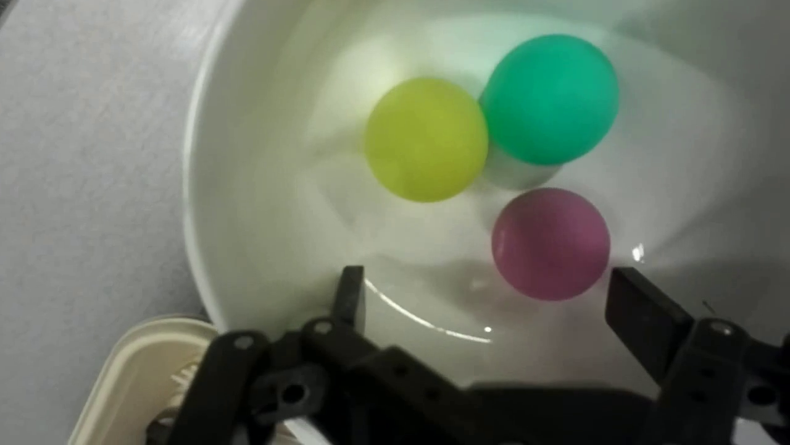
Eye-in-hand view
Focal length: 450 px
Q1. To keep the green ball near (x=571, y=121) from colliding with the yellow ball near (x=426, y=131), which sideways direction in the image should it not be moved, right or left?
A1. left

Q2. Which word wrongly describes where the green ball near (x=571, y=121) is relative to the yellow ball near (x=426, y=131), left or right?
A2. left

